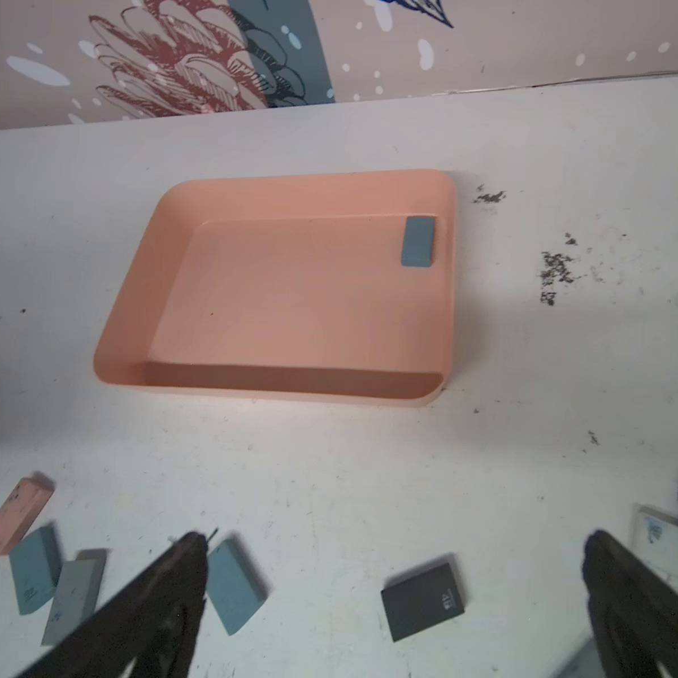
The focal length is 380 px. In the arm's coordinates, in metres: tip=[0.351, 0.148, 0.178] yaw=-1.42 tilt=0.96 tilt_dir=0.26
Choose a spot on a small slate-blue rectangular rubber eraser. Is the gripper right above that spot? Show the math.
Small slate-blue rectangular rubber eraser: pixel (35, 554)
Where the gripper would land: (439, 554)
Offset right in the image ≈ -0.280 m
Offset up in the image ≈ -0.003 m
Image right, in the arm's axes = (cos(yaw), sin(yaw)) = (cos(-1.42), sin(-1.42)) = (0.150, -0.989)
Image up, in the arm's axes = (-sin(yaw), cos(yaw)) = (0.989, 0.150)
Move = offset right × image right + offset up × image up = -0.280 × (0.150, -0.989) + (-0.003) × (0.989, 0.150) = (-0.045, 0.276) m
New position = tip + move = (0.351, 0.148) + (-0.045, 0.276) = (0.306, 0.424) m
Length of the move = √((-0.045)² + 0.276²) = 0.280 m
Lined up (within 0.02 m)? 0.280 ≥ 0.02, so no
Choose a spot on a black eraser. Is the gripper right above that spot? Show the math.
Black eraser: pixel (423, 601)
Where the gripper would land: (439, 554)
Offset right in the image ≈ -0.010 m
Offset up in the image ≈ -0.023 m
Image right, in the arm's axes = (cos(yaw), sin(yaw)) = (cos(-1.42), sin(-1.42)) = (0.150, -0.989)
Image up, in the arm's axes = (-sin(yaw), cos(yaw)) = (0.989, 0.150)
Move = offset right × image right + offset up × image up = -0.010 × (0.150, -0.989) + (-0.023) × (0.989, 0.150) = (-0.024, 0.006) m
New position = tip + move = (0.351, 0.148) + (-0.024, 0.006) = (0.327, 0.154) m
Length of the move = √((-0.024)² + 0.006²) = 0.025 m
Lined up (within 0.02 m)? 0.025 ≥ 0.02, so no
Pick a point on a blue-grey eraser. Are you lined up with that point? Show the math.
Blue-grey eraser: pixel (419, 224)
Where the gripper would land: (439, 554)
Offset right in the image ≈ -0.005 m
Offset up in the image ≈ 0.236 m
Image right, in the arm's axes = (cos(yaw), sin(yaw)) = (cos(-1.42), sin(-1.42)) = (0.150, -0.989)
Image up, in the arm's axes = (-sin(yaw), cos(yaw)) = (0.989, 0.150)
Move = offset right × image right + offset up × image up = -0.005 × (0.150, -0.989) + 0.236 × (0.989, 0.150) = (0.233, 0.040) m
New position = tip + move = (0.351, 0.148) + (0.233, 0.040) = (0.584, 0.188) m
Length of the move = √(0.233² + 0.040²) = 0.236 m
Lined up (within 0.02 m)? 0.236 ≥ 0.02, so no
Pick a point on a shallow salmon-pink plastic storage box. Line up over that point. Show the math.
Shallow salmon-pink plastic storage box: pixel (269, 300)
Where the gripper would land: (439, 554)
Offset right in the image ≈ -0.138 m
Offset up in the image ≈ 0.181 m
Image right, in the arm's axes = (cos(yaw), sin(yaw)) = (cos(-1.42), sin(-1.42)) = (0.150, -0.989)
Image up, in the arm's axes = (-sin(yaw), cos(yaw)) = (0.989, 0.150)
Move = offset right × image right + offset up × image up = -0.138 × (0.150, -0.989) + 0.181 × (0.989, 0.150) = (0.158, 0.164) m
New position = tip + move = (0.351, 0.148) + (0.158, 0.164) = (0.509, 0.312) m
Length of the move = √(0.158² + 0.164²) = 0.228 m
Lined up already (within 0.02 m)? 0.228 ≥ 0.02, so no
